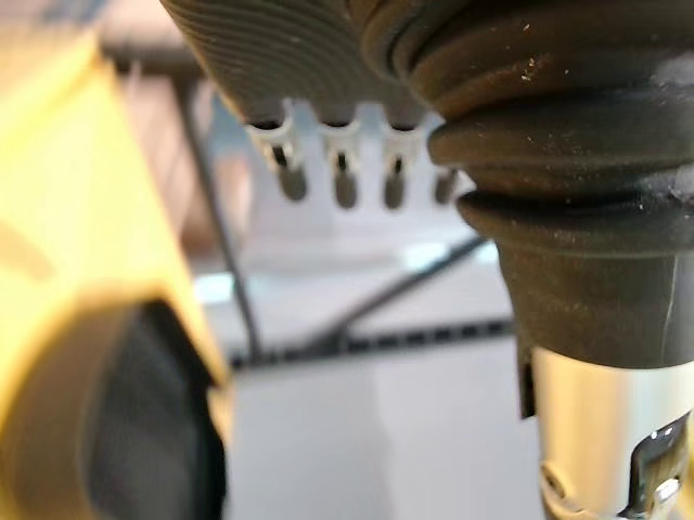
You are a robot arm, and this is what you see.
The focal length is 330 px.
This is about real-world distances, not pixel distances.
[INFO] straight-line distance pixel x=401, y=153 to pixel x=13, y=142: 200 millimeters
[INFO] straight-line distance pixel x=127, y=421 to pixel x=47, y=105: 201 millimeters
[INFO] straight-line distance pixel x=132, y=477 to pixel x=350, y=121: 252 millimeters
[INFO] pixel x=132, y=477 depth (from camera): 211 millimeters
[INFO] pixel x=401, y=153 observed depth: 150 millimeters
[INFO] range to pixel x=47, y=105: 194 millimeters
